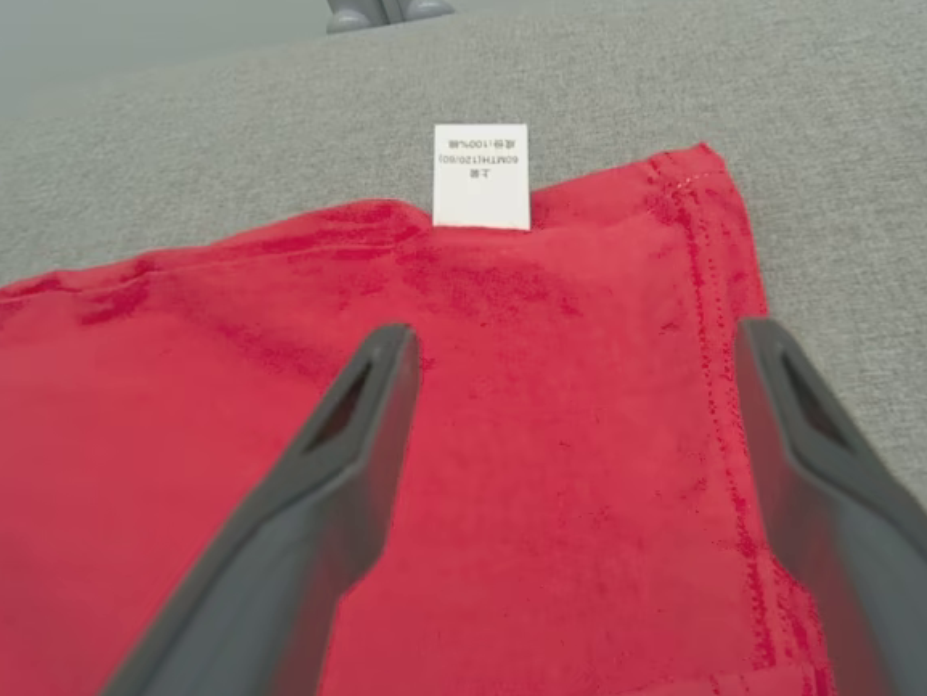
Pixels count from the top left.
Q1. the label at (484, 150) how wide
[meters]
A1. 0.025 meters

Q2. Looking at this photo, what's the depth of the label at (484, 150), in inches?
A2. 8.5 inches

